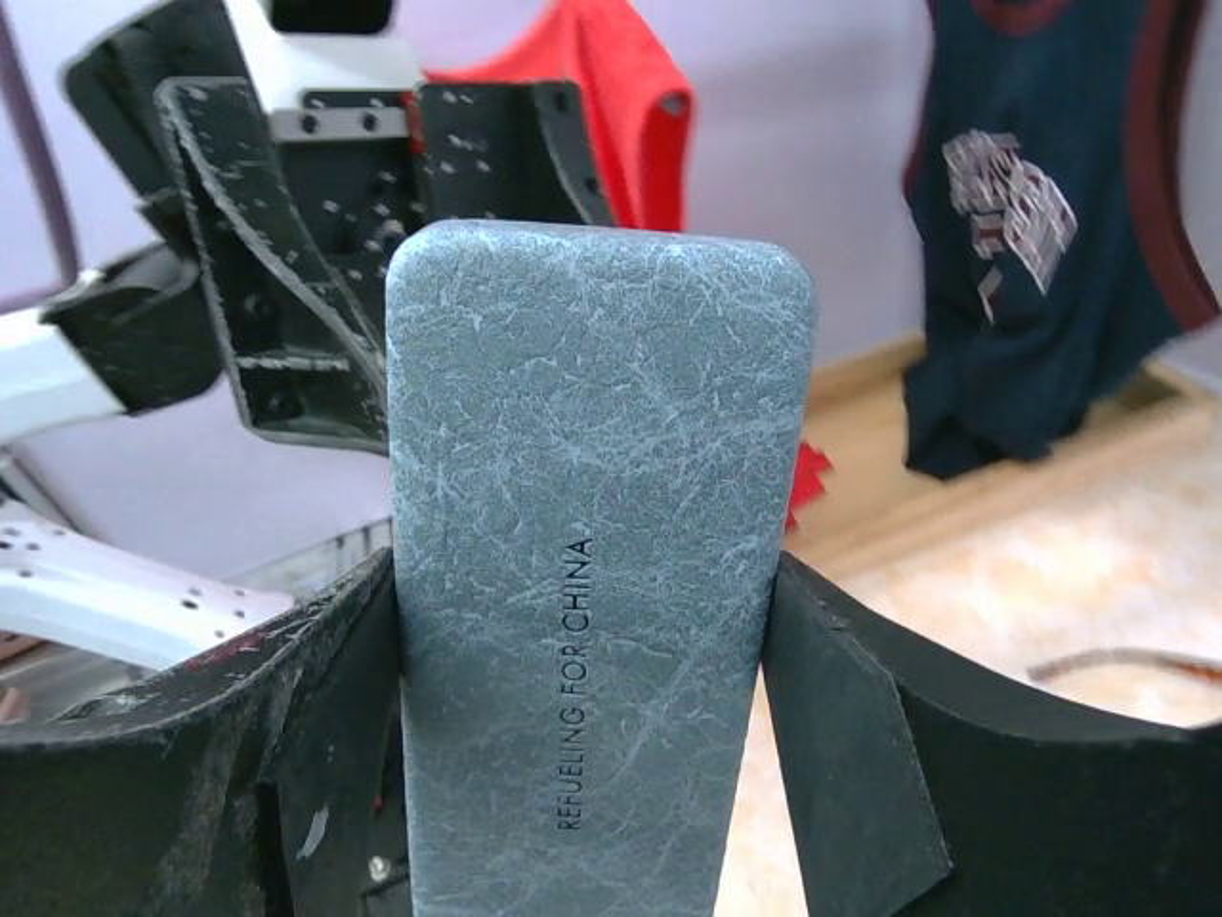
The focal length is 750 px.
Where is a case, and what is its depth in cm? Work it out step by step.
Pixel: (596, 554)
Endpoints: (396, 569), (776, 569)
Apparent size = 776 - 396 = 380 px
Actual size ≈ 6.1 cm
Depth = focal length * actual size / apparent size = 750 * 6.1 / 380 = 12.0 cm
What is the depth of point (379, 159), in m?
0.252
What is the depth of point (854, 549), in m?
0.599
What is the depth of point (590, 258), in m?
0.104
